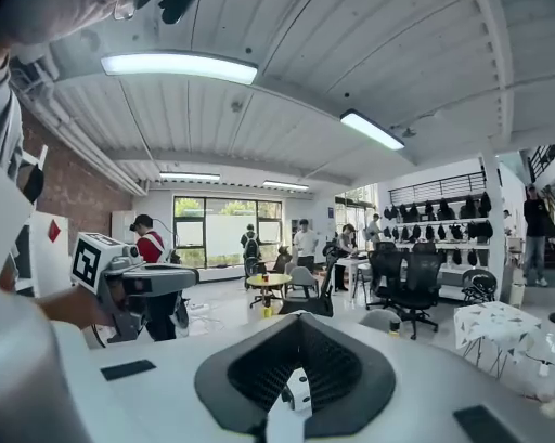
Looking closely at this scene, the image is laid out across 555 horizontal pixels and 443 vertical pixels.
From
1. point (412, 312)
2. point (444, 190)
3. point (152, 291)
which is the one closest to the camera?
point (152, 291)

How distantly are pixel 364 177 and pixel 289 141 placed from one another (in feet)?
8.154

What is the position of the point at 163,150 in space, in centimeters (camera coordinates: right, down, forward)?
(-212.3, -133.1, 266.8)

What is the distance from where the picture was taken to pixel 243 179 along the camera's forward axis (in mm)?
4491

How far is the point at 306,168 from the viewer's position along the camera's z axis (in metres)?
3.825

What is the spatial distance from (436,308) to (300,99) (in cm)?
357.0

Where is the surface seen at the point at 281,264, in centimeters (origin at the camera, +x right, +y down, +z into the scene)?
(6.6, 85.1, 314.5)

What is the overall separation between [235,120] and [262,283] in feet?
7.325

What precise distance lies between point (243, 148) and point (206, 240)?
10.175ft

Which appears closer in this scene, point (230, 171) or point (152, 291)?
point (152, 291)

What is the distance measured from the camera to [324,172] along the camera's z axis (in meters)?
4.022

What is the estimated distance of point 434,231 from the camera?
2.098m

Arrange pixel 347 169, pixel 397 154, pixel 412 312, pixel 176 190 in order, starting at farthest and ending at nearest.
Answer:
pixel 176 190, pixel 347 169, pixel 397 154, pixel 412 312

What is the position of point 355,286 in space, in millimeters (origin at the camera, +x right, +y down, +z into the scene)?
(1472, 1246, 2766)

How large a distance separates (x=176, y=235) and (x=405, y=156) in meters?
5.984

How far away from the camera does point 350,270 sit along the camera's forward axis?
2.670 meters

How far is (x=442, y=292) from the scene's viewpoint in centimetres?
190.6

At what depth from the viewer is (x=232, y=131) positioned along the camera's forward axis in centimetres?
239.9

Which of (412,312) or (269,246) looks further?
(269,246)

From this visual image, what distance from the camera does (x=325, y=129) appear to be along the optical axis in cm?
228.7

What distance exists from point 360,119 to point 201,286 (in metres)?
4.906

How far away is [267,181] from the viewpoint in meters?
3.690

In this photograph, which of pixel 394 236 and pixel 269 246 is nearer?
pixel 394 236
